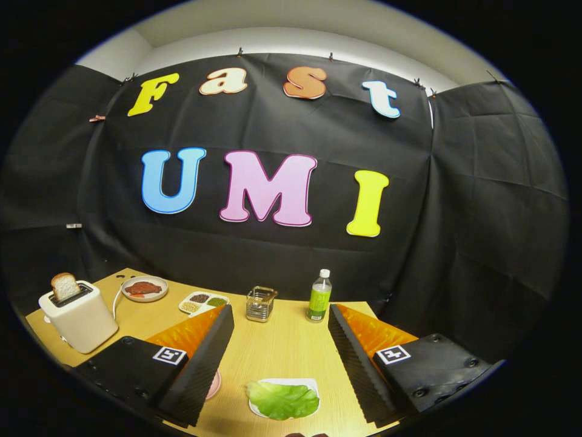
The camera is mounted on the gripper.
i need the depth for the spot at x=330, y=172
Measure in cm.

75.8 centimetres.

Which is the more distant of the spot at x=404, y=308 and the green-labelled bottle @ x=319, y=296?

The spot at x=404, y=308, I'd say.

What distance is the spot at x=376, y=250 from the camera at, in cm?

About 79.7 centimetres from the camera.

